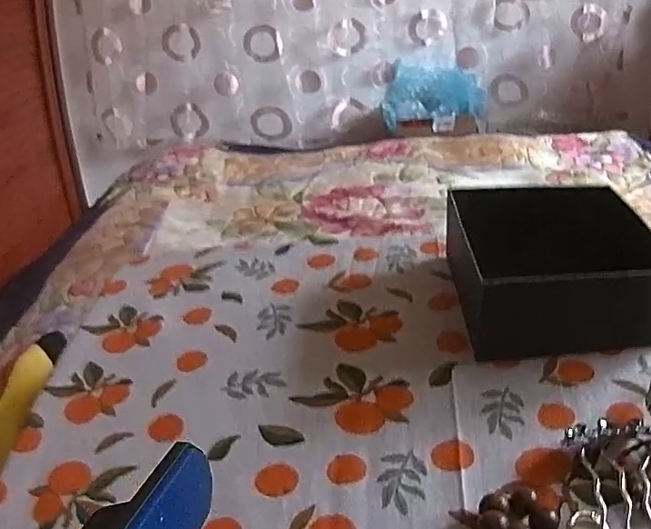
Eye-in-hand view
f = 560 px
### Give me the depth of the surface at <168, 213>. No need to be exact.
I'd say 120 cm.

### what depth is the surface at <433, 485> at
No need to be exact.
About 24 cm from the camera.

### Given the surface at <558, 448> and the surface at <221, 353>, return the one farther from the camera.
That's the surface at <221, 353>.

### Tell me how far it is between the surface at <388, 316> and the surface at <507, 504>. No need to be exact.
I'd say 17 cm.

